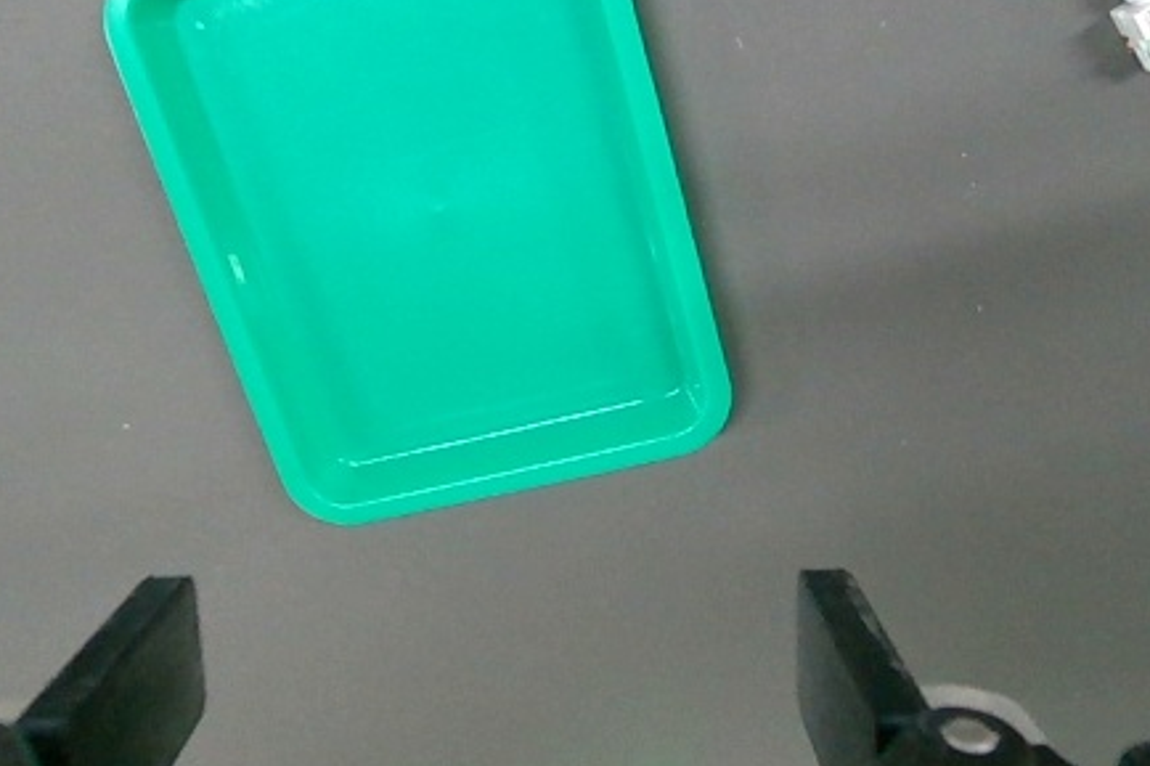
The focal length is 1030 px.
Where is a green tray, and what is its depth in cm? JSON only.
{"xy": [390, 83], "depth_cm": 54.8}
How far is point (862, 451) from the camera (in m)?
0.591
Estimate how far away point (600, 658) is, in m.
0.648
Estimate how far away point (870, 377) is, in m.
0.577
